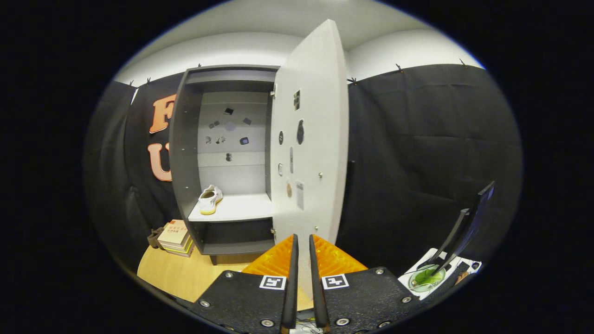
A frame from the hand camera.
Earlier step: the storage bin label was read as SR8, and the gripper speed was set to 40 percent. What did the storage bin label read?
It read SR8.
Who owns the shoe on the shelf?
I can't tell from the photo who owns the shoe.
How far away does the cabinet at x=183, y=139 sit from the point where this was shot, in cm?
40.1 centimetres
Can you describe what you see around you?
An open cabinet with a white door stands in front of my gripper, with a shoe on its shelf and small dark items stuck to its back and door. Black curtains hang around it, with large orange-pink letters on the left and a stack of books on a wooden surface below. A white surface with a green item and a dark screen-like panel is on the right.
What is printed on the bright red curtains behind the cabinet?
The curtains are black, not bright red.
